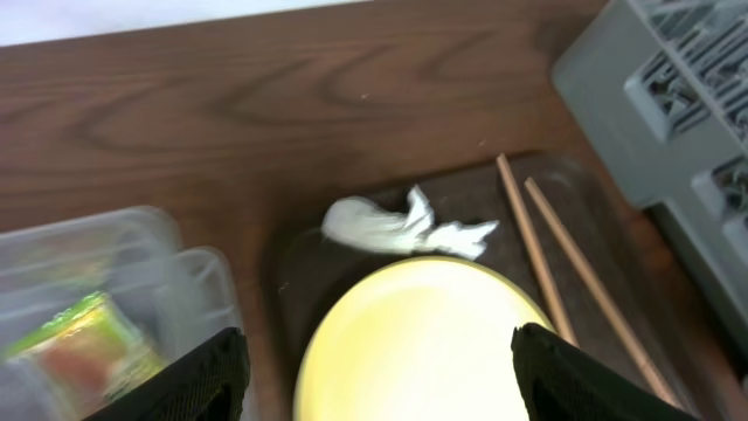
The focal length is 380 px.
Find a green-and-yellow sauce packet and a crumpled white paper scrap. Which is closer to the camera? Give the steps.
Green-and-yellow sauce packet: pixel (82, 339), depth ≈ 23.2 cm
Crumpled white paper scrap: pixel (403, 225), depth ≈ 28.7 cm
Compare the depths: 23.2 < 28.7
Answer: green-and-yellow sauce packet
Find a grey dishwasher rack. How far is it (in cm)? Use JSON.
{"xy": [666, 82], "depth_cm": 29.0}
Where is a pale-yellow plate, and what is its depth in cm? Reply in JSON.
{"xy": [421, 339], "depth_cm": 27.3}
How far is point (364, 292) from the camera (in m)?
0.264
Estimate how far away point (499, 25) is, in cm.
40.7
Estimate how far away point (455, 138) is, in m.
0.345
